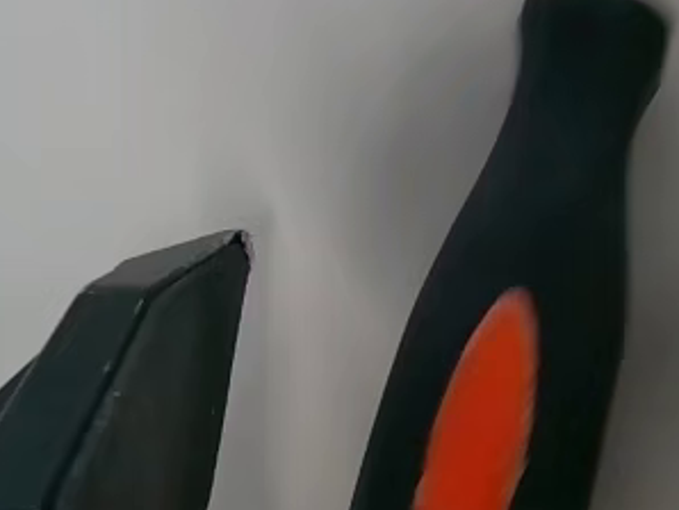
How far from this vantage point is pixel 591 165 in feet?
0.312

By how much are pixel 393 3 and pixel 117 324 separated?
0.217 feet

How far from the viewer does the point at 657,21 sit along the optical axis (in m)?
0.099

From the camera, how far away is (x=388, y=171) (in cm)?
11.6

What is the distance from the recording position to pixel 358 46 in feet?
0.400

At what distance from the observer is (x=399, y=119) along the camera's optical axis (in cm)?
11.7

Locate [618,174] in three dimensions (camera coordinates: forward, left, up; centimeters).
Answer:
(9.7, -3.1, 0.9)

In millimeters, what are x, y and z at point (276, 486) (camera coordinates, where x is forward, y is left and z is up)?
(110, 7, -27)

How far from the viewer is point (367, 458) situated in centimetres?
9.5

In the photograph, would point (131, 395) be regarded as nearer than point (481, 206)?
Yes

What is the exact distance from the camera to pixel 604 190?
0.312 feet

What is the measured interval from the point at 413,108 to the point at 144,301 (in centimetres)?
5.3

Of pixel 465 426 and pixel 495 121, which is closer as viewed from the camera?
pixel 465 426

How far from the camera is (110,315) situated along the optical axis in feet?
0.249

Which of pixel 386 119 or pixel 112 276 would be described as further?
pixel 386 119

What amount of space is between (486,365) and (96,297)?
0.037m

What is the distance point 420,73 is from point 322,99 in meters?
0.014

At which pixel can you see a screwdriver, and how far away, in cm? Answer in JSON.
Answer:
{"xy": [502, 465], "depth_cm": 8.7}
